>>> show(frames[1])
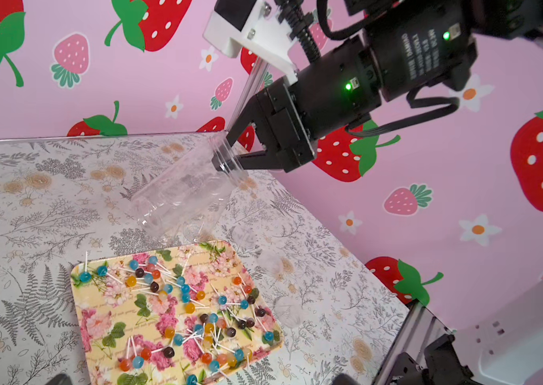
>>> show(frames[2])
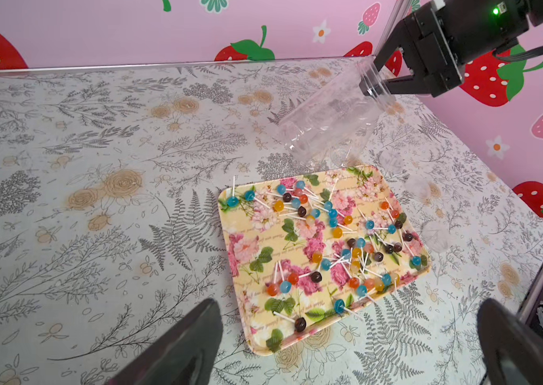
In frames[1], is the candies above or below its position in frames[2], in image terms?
below
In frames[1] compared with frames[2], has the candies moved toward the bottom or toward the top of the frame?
toward the bottom
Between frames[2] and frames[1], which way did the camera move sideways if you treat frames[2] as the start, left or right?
right
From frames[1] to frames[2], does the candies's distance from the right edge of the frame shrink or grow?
shrink
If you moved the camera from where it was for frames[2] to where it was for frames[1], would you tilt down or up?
up
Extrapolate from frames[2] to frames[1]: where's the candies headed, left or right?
left
